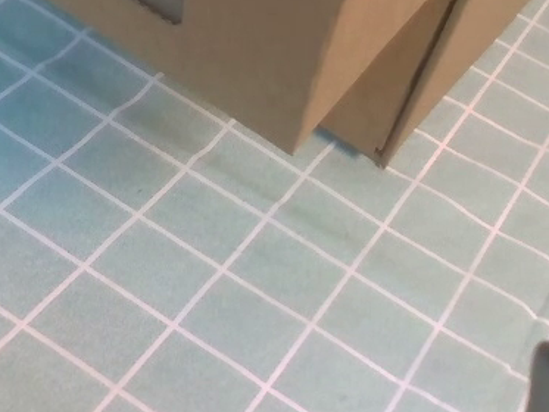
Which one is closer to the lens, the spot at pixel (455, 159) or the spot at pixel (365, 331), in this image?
The spot at pixel (365, 331).
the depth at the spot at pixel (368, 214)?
0.445 metres.
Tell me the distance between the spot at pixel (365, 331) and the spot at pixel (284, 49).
0.183 metres.
